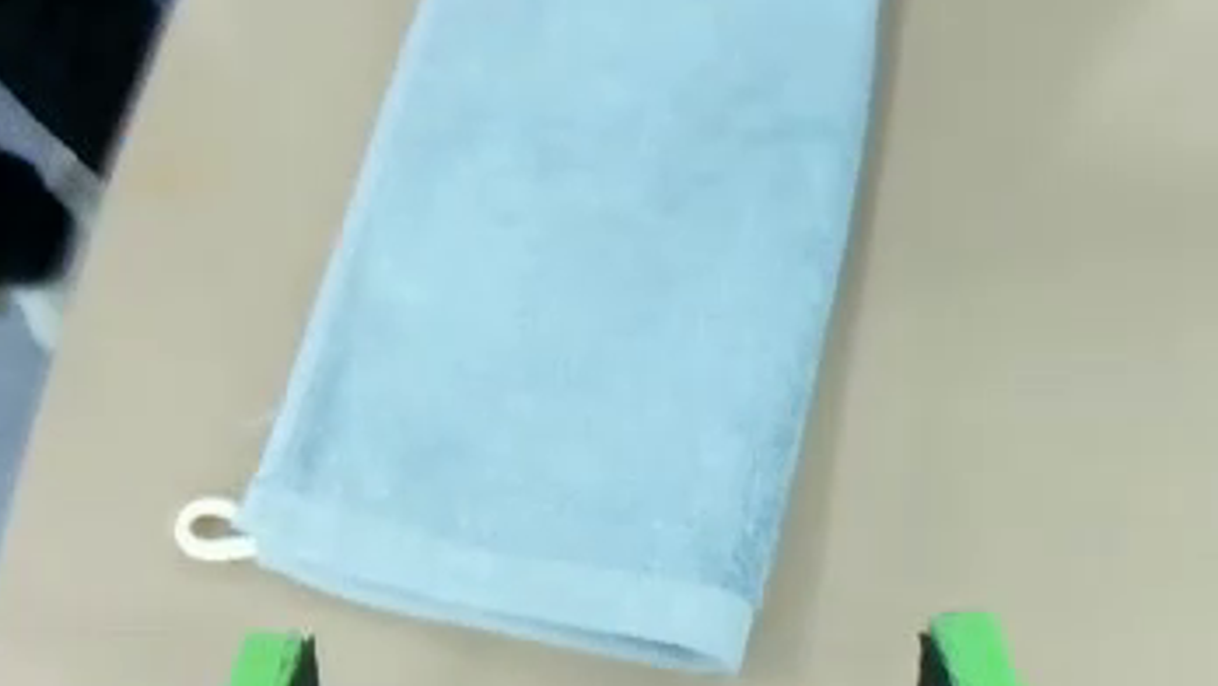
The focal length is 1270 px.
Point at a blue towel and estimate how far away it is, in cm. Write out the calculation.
Pixel: (607, 201)
Opposite edges: (380, 116), (849, 230)
Size in pixels = √((849 - 380)² + (230 - 116)²) = 483 px
Actual size ≈ 17.4 cm
Depth = focal length · actual size / size in pixels = 1270 · 17.4 / 483 = 45.8 cm
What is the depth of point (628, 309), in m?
0.417
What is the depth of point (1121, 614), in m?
0.364
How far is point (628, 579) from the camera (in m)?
0.375
